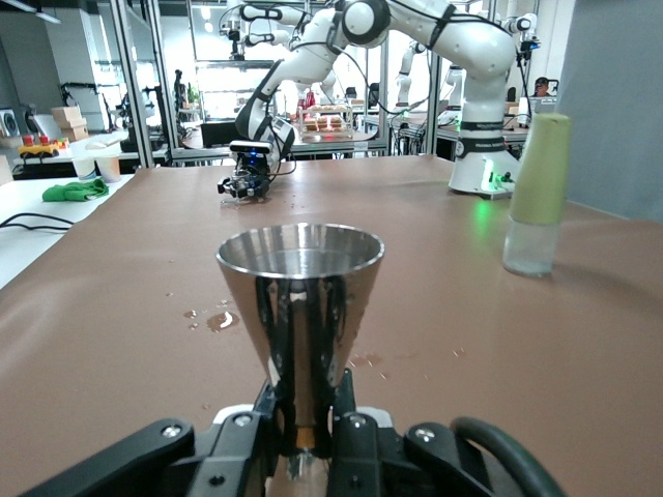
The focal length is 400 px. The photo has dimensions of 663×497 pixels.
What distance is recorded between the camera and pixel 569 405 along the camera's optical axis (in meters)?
0.363

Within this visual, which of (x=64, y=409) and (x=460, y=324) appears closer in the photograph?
(x=64, y=409)

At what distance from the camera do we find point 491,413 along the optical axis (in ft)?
1.166

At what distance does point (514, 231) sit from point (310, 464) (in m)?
0.567

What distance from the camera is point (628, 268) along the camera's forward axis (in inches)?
24.68

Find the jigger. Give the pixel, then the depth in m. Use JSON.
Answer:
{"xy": [300, 310], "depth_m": 0.106}

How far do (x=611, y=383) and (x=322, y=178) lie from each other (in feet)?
3.426

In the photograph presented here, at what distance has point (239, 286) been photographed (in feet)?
0.354

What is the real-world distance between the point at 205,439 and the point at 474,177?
1.060 m

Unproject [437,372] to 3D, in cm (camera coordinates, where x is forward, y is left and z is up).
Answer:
(40.9, -10.5, -12.2)

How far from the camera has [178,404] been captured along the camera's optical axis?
0.372 metres

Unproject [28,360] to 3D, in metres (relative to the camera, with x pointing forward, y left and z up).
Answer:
(0.435, 0.334, -0.118)

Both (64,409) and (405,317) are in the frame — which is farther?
(405,317)

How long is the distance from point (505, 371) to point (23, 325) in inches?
22.70

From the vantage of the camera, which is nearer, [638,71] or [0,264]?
[0,264]

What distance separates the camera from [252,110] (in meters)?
1.194

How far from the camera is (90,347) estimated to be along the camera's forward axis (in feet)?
1.498

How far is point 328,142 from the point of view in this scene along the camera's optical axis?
2253 millimetres
